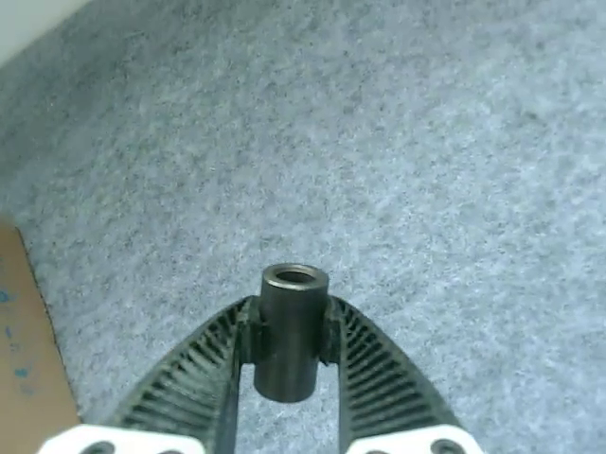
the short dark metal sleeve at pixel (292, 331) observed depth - 5 inches.
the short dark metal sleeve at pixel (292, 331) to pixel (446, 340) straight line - 4 inches.
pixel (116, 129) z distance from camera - 11 inches.
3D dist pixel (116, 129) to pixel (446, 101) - 8 inches.
